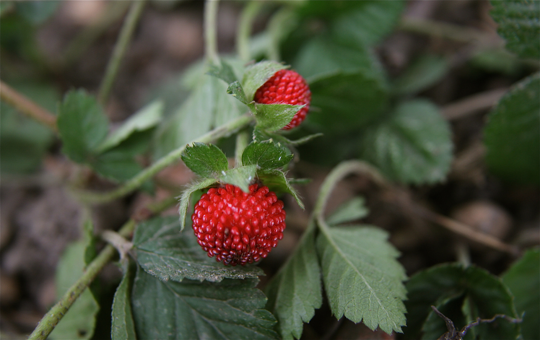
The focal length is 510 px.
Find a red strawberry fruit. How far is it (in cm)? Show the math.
Location: (239, 223)
Edges: (193, 226), (284, 220)
Span in the image = sqrt((284 - 193)**2 + (226 - 220)**2) = 91 px
Real span ~ 1.2 cm
Depth = focal length * real span / span in the image = 510 * 1.2 / 91 = 6.7 cm
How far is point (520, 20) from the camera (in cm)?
8.2
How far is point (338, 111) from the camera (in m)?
0.098
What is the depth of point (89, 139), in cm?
9.2
